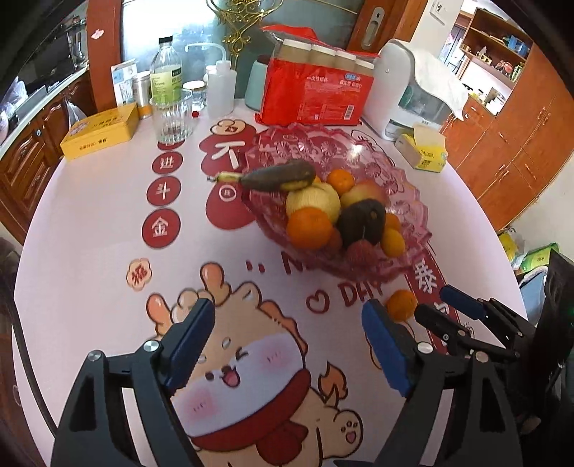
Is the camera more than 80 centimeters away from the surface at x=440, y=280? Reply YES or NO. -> NO
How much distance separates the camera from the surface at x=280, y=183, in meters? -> About 0.213 meters.
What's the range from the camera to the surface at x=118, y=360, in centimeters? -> Maybe 6.1 centimeters.
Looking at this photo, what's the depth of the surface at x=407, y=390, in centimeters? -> 5.8 centimeters, roughly.
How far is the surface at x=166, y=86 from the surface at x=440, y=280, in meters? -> Somewhere around 0.646 meters.
